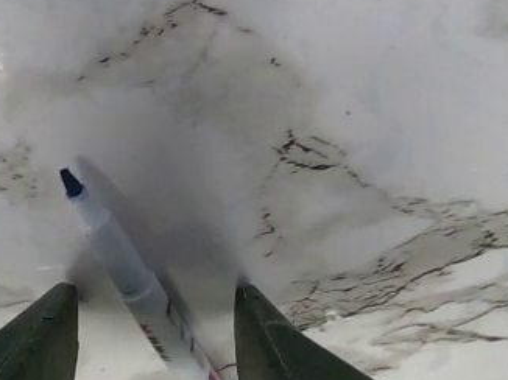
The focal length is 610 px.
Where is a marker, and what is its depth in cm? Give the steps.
Location: (165, 329)
Opposite edges: (142, 329), (174, 308)
Size in pixels = sqrt((174 - 142)^2 + (329 - 308)^2) = 38 px
Real size ≈ 1.0 cm
Distance from the camera = focal length * real size / size in pixels = 610 * 1.0 / 38 = 16.1 cm
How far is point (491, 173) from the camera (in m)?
0.125
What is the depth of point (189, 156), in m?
0.124
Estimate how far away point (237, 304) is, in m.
0.138
